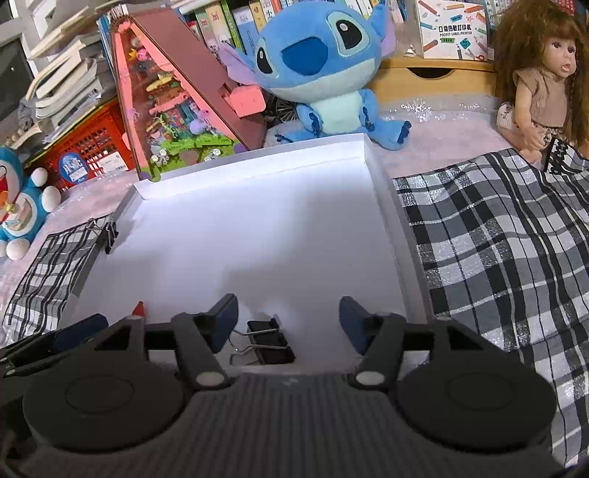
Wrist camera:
The camera is separated from the Stitch plush located at 324,74 by 23.9 cm.
From the Stitch plush located at 324,74 to the spot at pixel 325,57 it is 1.9 cm.
From where the picture was taken, the checked cloth located at 497,239 is about 16.4 cm away.
The range from the camera to the spot at pixel 456,220 is 19.9 cm.
The 3D distance between the black binder clip located at 271,340 and the checked cloth located at 497,239 comes to 18.0 cm.
The camera is separated from the black binder clip located at 271,340 by 16.6 cm.
The distance between the camera and the spot at pixel 325,57 comes out to 22.4 cm.
